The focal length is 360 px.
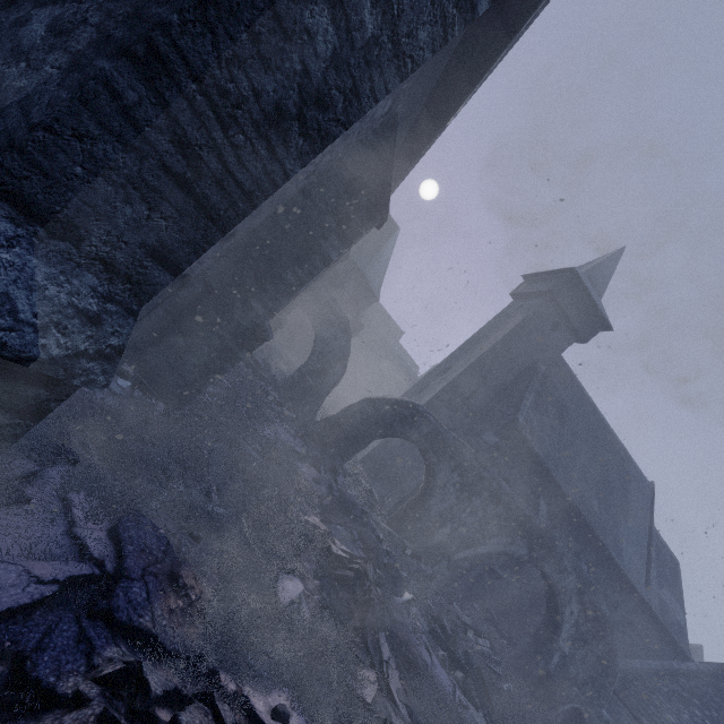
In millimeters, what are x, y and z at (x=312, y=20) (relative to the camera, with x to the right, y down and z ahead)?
(-171, -1183, 1256)

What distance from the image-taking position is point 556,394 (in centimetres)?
2030

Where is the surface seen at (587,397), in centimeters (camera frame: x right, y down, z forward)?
(1401, 221, 2247)

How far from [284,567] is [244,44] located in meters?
6.08

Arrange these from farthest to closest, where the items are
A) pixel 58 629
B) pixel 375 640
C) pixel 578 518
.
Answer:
pixel 578 518 → pixel 375 640 → pixel 58 629

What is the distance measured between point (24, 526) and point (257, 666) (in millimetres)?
2612

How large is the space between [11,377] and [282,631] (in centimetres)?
431

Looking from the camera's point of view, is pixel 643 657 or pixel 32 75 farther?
pixel 643 657

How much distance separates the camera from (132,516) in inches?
139

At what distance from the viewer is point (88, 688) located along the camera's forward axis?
2072 millimetres

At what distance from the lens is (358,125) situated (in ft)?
17.2

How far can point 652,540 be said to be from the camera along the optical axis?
21.8 meters

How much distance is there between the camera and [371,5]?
1.34 m

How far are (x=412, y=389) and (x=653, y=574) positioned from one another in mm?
18291

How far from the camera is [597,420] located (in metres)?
22.4

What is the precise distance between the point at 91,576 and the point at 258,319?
4.14 meters

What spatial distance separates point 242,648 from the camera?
3.52m

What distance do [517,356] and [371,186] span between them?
53.0ft

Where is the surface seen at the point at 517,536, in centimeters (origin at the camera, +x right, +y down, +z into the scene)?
(574, 645, 1335)

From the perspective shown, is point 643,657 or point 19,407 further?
point 643,657

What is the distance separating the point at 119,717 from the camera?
2.01 meters

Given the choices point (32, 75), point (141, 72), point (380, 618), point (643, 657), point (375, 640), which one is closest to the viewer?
point (141, 72)

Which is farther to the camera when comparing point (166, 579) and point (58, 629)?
point (166, 579)
